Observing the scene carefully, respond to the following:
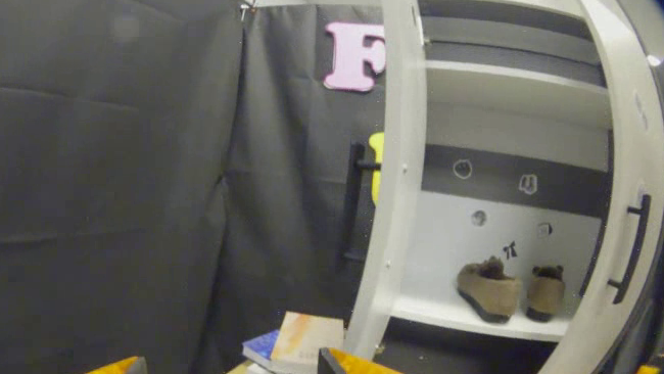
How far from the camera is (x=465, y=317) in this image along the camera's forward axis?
1.708 ft

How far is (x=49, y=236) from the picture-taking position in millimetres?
520

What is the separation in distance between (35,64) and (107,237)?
543mm

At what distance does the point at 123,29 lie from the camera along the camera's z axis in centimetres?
66.1

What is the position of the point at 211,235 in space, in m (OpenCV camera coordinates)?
(-0.439, 0.207, 1.133)

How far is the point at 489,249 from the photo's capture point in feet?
2.407

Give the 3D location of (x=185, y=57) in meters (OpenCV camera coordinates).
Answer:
(-0.452, -0.499, 0.924)

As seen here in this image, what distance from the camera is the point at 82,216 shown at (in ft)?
2.003

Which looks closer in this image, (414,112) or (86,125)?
(414,112)

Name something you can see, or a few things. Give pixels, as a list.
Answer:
- cabinet [517, 89]

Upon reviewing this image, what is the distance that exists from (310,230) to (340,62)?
2.341 ft

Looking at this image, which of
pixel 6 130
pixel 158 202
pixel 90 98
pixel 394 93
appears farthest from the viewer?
pixel 158 202

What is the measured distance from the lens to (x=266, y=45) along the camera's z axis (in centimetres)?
122.8

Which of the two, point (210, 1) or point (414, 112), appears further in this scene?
point (210, 1)

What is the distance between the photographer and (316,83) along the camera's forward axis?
1164mm

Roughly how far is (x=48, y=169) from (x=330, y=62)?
1021 millimetres

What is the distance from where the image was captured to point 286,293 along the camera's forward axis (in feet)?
3.825

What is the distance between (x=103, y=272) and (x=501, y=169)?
3.488 ft
